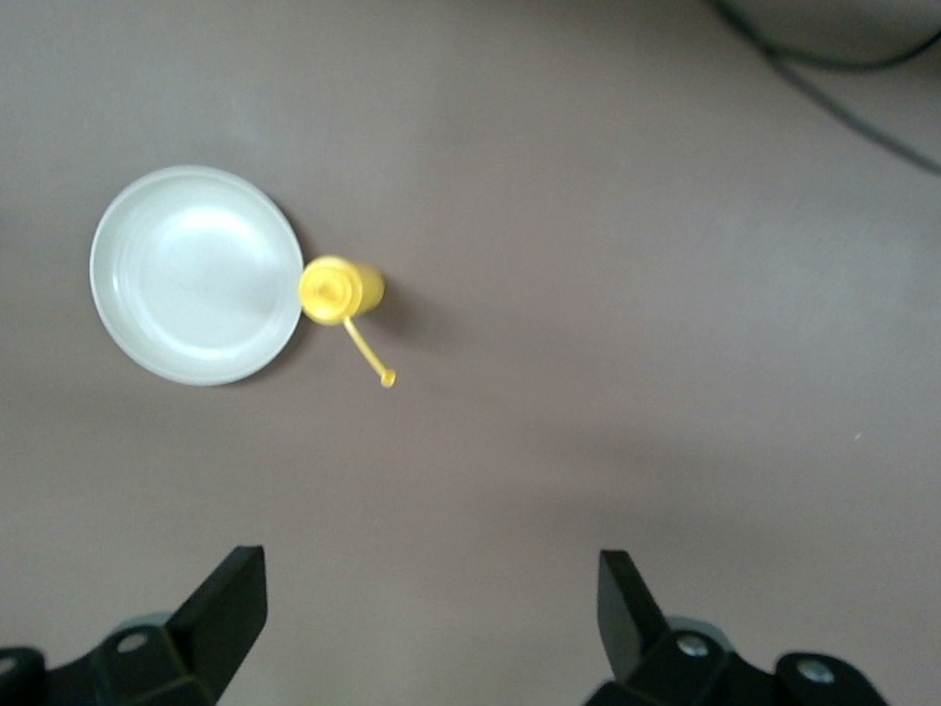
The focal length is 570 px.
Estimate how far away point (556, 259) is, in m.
0.555
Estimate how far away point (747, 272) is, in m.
0.563
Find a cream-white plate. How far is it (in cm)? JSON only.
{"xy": [197, 264], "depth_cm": 54.2}
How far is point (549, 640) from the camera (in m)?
0.619
